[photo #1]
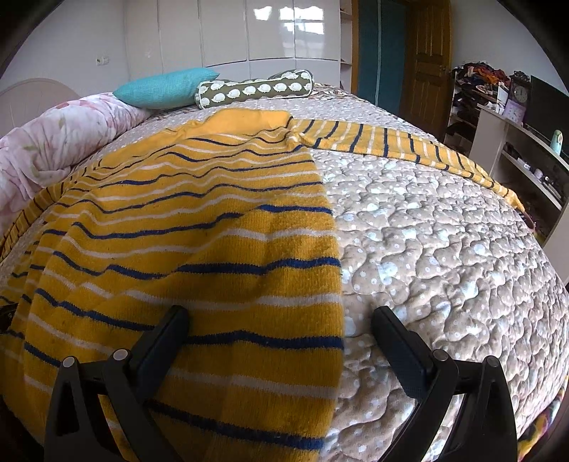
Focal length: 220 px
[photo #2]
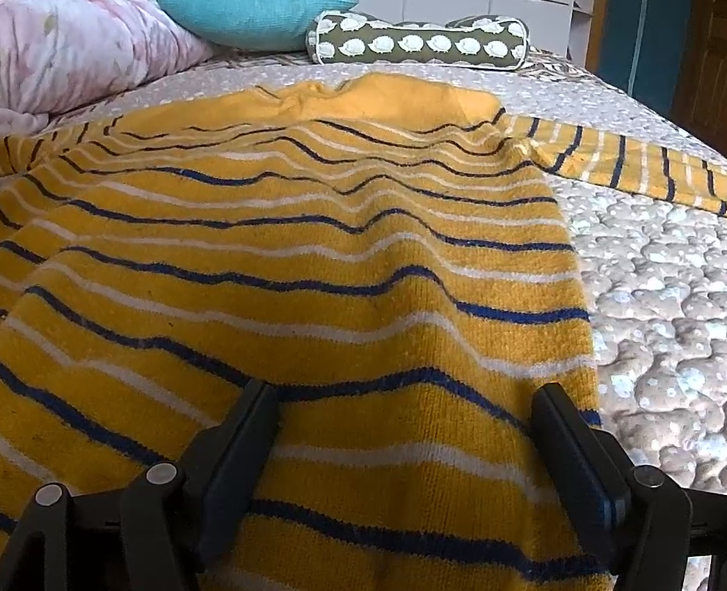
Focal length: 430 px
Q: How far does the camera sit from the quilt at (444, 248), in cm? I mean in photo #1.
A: Depth: 12.6 cm.
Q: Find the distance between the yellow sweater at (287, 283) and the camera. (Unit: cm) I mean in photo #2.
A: Roughly 15.1 cm from the viewpoint.
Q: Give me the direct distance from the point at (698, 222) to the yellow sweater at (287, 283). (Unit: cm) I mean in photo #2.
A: Straight line: 25.0 cm.
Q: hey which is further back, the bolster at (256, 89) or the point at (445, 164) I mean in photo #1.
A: I think the bolster at (256, 89).
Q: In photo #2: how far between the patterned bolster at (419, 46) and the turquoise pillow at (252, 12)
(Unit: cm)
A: That's roughly 34.0 cm.
